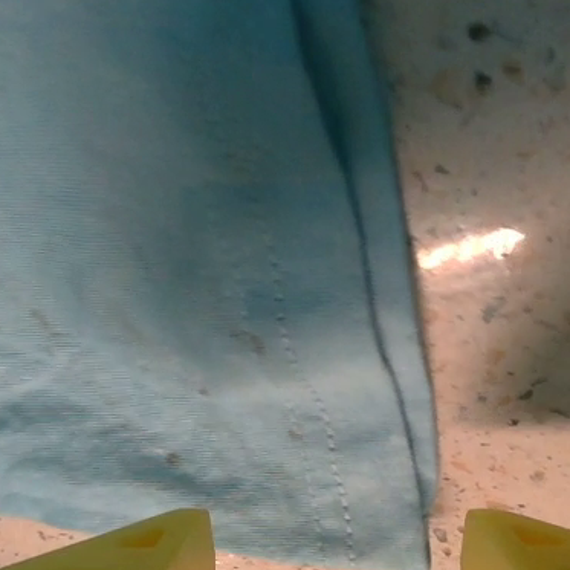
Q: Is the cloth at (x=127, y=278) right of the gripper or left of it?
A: left
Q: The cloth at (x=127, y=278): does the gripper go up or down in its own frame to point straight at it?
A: up
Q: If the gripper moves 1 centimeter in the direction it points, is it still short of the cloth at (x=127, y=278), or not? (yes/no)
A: yes
